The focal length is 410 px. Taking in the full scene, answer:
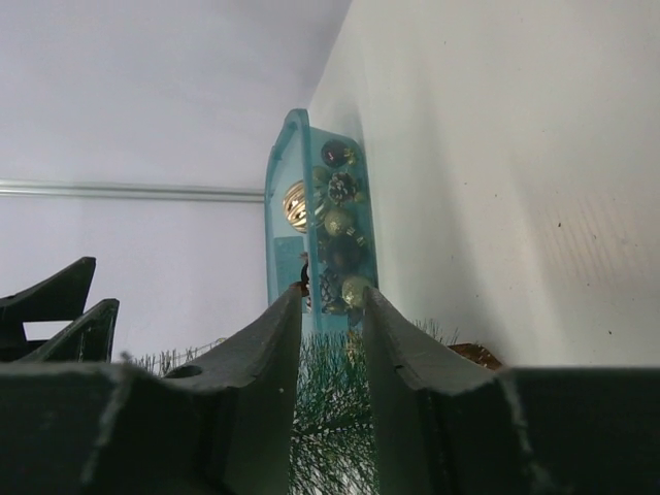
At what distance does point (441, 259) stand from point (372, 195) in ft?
0.510

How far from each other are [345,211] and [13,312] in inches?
13.83

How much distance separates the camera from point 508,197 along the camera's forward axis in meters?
0.271

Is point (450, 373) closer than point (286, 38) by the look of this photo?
Yes

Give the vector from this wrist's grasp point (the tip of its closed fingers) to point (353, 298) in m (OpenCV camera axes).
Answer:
(0.022, 0.036, 0.294)

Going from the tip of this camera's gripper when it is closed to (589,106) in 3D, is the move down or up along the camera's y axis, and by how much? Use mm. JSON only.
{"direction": "up", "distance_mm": 94}

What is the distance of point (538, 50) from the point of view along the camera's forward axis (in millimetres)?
247

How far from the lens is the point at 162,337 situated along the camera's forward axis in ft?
2.981

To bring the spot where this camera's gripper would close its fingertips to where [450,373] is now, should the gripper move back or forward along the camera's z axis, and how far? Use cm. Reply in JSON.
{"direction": "back", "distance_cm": 7.7}

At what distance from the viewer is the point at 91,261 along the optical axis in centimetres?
42.3

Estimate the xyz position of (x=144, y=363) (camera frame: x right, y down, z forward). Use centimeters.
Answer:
(-41.6, 24.9, 87.8)

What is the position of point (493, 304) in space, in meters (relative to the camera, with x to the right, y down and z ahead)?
(0.113, 0.039, 0.285)

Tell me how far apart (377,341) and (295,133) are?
47.2cm

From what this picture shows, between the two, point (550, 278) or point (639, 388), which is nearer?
point (639, 388)

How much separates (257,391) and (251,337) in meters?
0.030

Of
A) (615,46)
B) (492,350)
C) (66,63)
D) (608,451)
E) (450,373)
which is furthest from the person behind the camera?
(66,63)

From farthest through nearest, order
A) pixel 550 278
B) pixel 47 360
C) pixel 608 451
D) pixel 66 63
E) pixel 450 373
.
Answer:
pixel 66 63 > pixel 47 360 > pixel 550 278 > pixel 450 373 > pixel 608 451

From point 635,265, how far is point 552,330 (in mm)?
63

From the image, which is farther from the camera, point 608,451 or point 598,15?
point 598,15

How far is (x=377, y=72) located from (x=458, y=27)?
148mm

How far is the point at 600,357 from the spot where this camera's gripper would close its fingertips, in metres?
0.159

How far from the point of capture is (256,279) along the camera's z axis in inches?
40.07

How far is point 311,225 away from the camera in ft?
1.376

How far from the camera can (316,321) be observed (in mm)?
402

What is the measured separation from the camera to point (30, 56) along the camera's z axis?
57.9 cm

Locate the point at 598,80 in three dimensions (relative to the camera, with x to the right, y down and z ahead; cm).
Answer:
(14.0, -8.9, 21.1)

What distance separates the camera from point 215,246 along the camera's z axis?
1.011 meters
